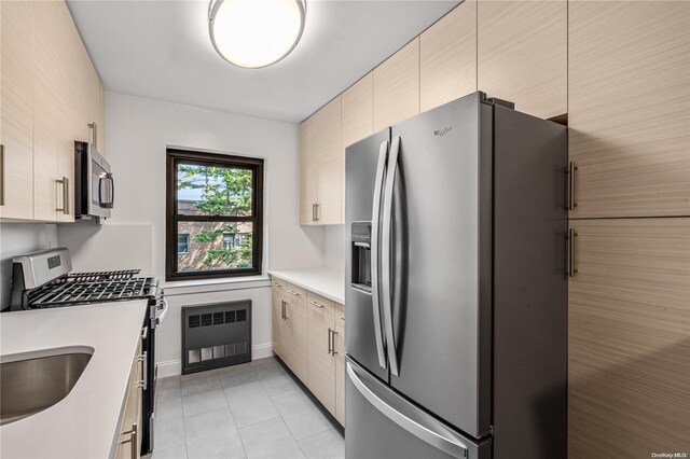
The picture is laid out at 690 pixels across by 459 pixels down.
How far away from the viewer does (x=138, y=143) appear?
281 cm

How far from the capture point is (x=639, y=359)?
1.01 m

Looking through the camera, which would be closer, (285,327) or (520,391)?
(520,391)

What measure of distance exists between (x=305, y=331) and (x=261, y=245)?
4.20 ft

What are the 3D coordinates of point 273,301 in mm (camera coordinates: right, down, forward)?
(-726, 726, 3322)

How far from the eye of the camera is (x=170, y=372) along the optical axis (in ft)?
9.46

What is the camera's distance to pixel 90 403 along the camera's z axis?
79cm

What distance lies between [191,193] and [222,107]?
87 cm

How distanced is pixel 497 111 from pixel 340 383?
1.76m

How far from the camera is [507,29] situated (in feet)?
4.55

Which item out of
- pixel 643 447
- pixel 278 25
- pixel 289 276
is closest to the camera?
pixel 643 447

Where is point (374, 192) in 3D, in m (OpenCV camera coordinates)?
(0.12, -0.15, 1.33)

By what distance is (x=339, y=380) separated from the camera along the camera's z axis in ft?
6.78

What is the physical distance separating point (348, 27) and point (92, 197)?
168 cm

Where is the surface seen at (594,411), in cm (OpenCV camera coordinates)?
(84, 61, 111)

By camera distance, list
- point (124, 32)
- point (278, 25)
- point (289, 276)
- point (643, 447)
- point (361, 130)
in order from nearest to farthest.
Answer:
point (643, 447) < point (278, 25) < point (124, 32) < point (361, 130) < point (289, 276)

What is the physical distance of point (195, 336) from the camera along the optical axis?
9.66 feet

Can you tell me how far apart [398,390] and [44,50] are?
195 centimetres

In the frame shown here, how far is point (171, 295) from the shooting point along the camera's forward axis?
115 inches

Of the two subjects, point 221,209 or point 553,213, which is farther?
point 221,209

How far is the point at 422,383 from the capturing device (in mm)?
1139

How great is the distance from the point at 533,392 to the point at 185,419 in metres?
2.18

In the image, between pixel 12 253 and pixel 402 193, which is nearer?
pixel 402 193
